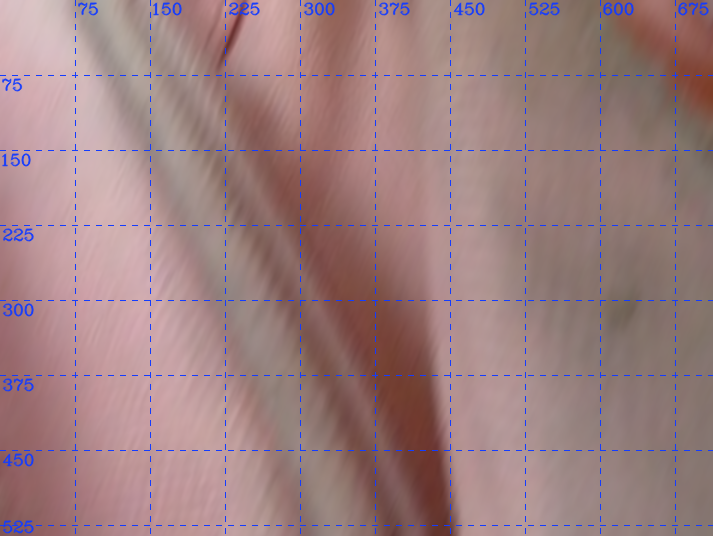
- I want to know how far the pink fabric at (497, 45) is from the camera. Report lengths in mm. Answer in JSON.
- {"answer_mm": 70}
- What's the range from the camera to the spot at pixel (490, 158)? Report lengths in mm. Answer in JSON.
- {"answer_mm": 68}
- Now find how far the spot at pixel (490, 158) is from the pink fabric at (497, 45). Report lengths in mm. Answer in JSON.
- {"answer_mm": 9}
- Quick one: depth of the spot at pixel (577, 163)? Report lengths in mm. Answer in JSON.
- {"answer_mm": 68}
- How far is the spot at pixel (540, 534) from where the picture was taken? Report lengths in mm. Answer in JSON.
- {"answer_mm": 61}
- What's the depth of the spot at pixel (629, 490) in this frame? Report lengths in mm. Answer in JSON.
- {"answer_mm": 61}
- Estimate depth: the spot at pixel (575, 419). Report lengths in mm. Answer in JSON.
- {"answer_mm": 62}
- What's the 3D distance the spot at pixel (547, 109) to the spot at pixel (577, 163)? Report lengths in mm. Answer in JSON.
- {"answer_mm": 5}
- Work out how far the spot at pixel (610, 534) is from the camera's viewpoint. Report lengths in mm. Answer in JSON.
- {"answer_mm": 60}
